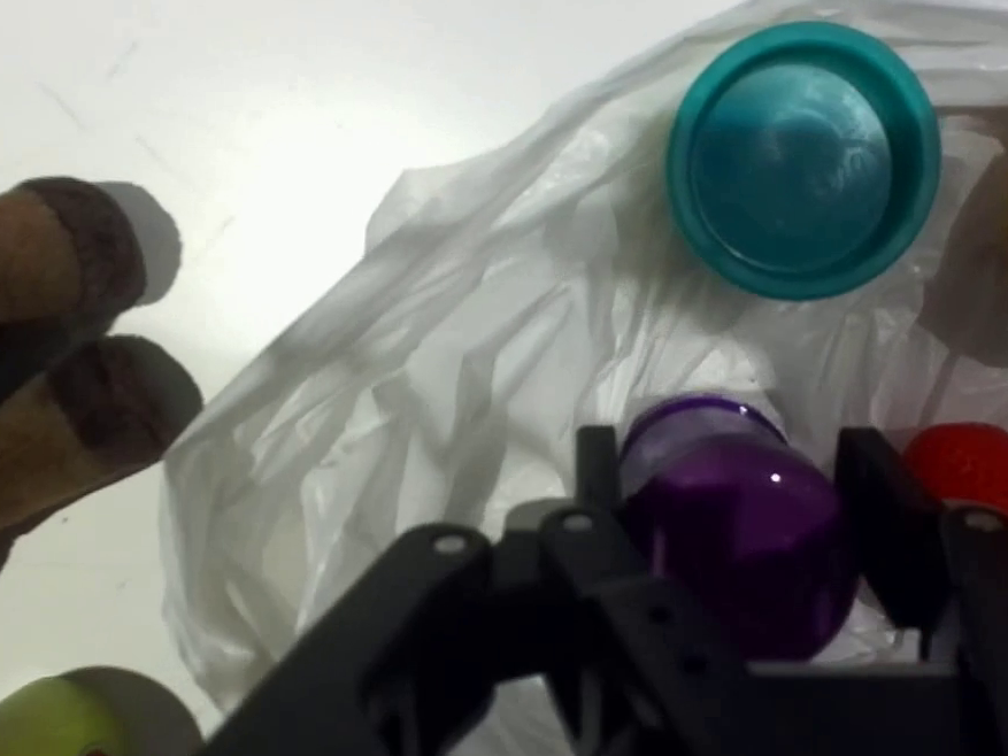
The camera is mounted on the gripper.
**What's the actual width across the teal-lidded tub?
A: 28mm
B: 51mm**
B

